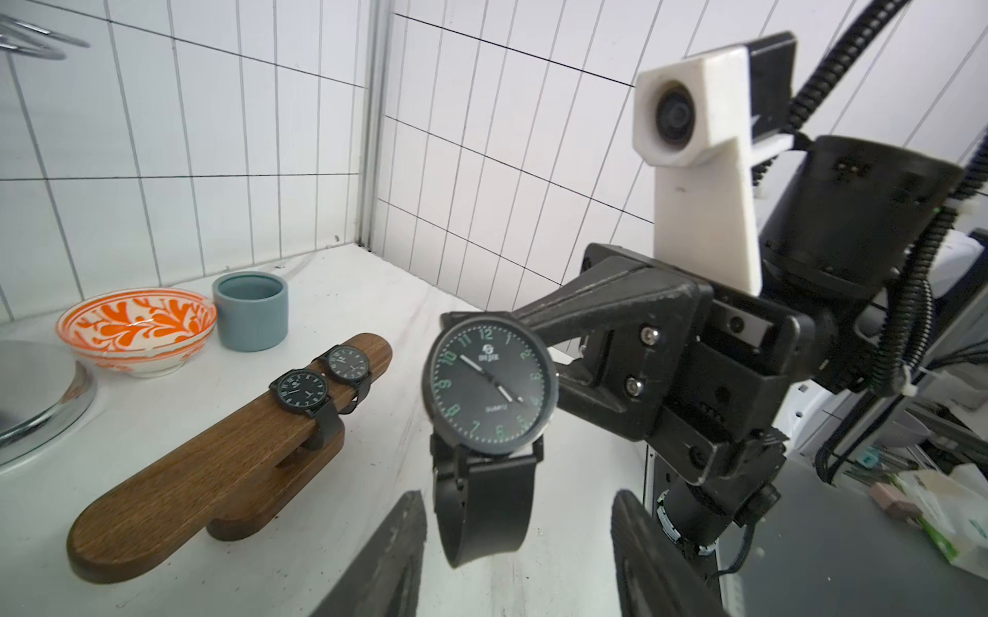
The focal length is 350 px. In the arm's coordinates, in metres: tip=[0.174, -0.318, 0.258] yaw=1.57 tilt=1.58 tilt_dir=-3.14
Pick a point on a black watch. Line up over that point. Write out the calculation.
Black watch: pixel (300, 388)
Where the gripper would land: (511, 505)
Offset right in the image ≈ -0.145 m
Offset up in the image ≈ 0.175 m
Image right, in the arm's axes = (cos(yaw), sin(yaw)) = (cos(1.57), sin(1.57)) = (0.001, 1.000)
Image up, in the arm's axes = (-sin(yaw), cos(yaw)) = (-1.000, 0.001)
Move = offset right × image right + offset up × image up = -0.145 × (0.001, 1.000) + 0.175 × (-1.000, 0.001) = (-0.175, -0.145) m
Target = tip + move = (0.174, -0.318) + (-0.175, -0.145) = (-0.001, -0.463) m
Length of the move = √((-0.175)² + (-0.145)²) = 0.227 m
Lined up before moving (within 0.02 m)? 0.227 ≥ 0.02, so no
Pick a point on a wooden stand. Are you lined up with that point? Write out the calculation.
Wooden stand: pixel (231, 476)
Where the gripper would land: (511, 505)
Offset right in the image ≈ -0.151 m
Offset up in the image ≈ 0.101 m
Image right, in the arm's axes = (cos(yaw), sin(yaw)) = (cos(1.57), sin(1.57)) = (0.001, 1.000)
Image up, in the arm's axes = (-sin(yaw), cos(yaw)) = (-1.000, 0.001)
Move = offset right × image right + offset up × image up = -0.151 × (0.001, 1.000) + 0.101 × (-1.000, 0.001) = (-0.101, -0.151) m
Target = tip + move = (0.174, -0.318) + (-0.101, -0.151) = (0.073, -0.469) m
Length of the move = √((-0.101)² + (-0.151)²) = 0.182 m
Lined up (within 0.02 m)? 0.182 ≥ 0.02, so no
